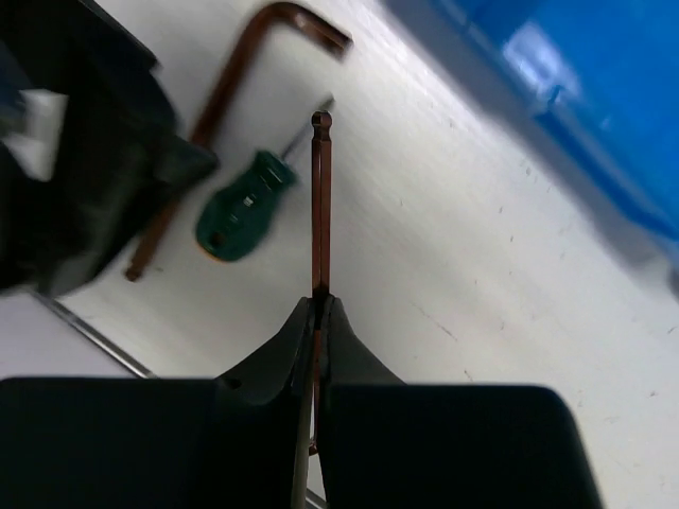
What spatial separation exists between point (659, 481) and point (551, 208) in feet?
0.640

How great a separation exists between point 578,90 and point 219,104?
17.0 centimetres

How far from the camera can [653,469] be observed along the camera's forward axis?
0.835 feet

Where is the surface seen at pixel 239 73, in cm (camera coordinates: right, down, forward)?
(-4.9, -9.1, 20.0)

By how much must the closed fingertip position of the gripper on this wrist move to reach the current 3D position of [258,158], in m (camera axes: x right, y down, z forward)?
(-0.032, -0.065, 0.048)

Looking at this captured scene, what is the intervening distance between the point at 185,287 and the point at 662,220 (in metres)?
0.242

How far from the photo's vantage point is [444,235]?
0.722ft

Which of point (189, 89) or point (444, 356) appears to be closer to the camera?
point (189, 89)

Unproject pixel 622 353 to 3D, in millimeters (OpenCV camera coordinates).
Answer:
(159, 52, 231)

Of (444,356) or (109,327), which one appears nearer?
(444,356)

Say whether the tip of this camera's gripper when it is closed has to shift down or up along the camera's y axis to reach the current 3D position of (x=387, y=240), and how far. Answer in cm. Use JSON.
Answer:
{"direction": "up", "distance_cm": 2.8}

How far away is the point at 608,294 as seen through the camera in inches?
8.66

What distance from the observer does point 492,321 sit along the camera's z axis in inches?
9.19

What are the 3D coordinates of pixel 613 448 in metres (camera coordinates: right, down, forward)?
(0.169, 0.115, 0.253)

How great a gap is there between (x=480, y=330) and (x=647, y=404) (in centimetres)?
10.9

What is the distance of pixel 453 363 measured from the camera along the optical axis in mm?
246

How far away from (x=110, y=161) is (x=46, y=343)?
0.251 metres

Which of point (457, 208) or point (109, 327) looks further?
point (109, 327)

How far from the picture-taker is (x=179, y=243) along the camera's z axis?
0.240 meters

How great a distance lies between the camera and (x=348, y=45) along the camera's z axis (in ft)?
0.625

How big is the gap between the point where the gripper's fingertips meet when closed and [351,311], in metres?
0.094

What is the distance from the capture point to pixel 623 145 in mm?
192

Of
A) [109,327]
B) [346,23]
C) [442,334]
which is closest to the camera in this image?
[346,23]

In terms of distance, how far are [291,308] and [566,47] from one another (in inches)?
7.45

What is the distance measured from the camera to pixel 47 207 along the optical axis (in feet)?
0.341

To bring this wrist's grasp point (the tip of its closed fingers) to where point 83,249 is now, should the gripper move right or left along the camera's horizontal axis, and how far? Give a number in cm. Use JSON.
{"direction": "left", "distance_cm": 6.2}

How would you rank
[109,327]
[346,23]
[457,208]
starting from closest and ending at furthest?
[346,23]
[457,208]
[109,327]
